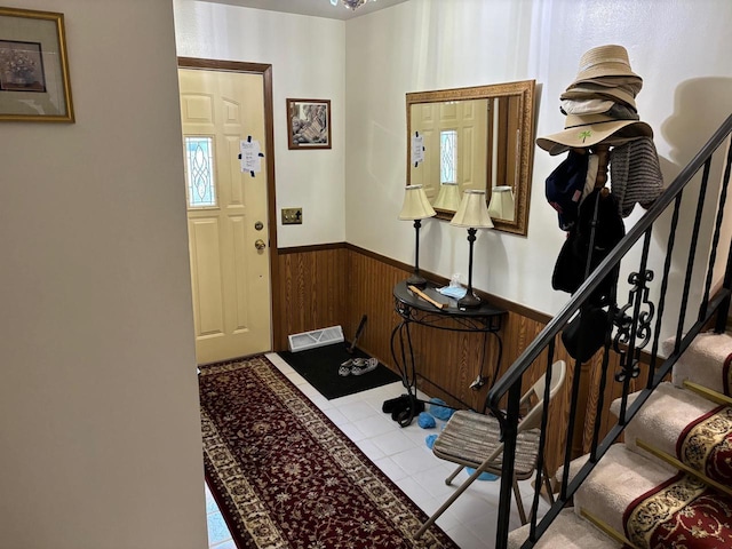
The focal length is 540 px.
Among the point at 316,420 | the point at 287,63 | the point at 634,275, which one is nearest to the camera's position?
the point at 634,275

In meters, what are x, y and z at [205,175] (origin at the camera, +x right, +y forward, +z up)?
(-1.14, 3.85, 0.70)

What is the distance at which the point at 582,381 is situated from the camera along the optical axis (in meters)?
2.35

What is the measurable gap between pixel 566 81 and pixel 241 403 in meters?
2.63

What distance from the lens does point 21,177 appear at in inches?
56.6

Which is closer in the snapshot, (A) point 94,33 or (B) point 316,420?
(A) point 94,33

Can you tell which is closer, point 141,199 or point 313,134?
point 141,199

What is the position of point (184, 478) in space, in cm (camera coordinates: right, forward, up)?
(-61, 183, -69)

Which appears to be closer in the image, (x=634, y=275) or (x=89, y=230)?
(x=89, y=230)

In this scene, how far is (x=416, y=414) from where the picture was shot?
3.37 meters

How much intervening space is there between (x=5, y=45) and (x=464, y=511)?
2.45m

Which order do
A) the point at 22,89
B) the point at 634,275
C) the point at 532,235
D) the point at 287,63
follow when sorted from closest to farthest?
the point at 22,89 → the point at 634,275 → the point at 532,235 → the point at 287,63

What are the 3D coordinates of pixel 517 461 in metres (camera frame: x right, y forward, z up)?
(0.61, 2.20, -0.76)

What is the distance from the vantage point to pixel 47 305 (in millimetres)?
1526

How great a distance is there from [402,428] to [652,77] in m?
2.21

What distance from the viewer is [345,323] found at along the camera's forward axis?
4586mm

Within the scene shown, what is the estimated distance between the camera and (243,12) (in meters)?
3.71

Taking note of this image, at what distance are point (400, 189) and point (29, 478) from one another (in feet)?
8.91

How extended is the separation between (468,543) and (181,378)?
4.70 feet

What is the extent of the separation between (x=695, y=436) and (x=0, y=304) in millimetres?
2031

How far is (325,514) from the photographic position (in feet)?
8.14

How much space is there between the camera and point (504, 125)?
2.79m

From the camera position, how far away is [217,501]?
2566 mm
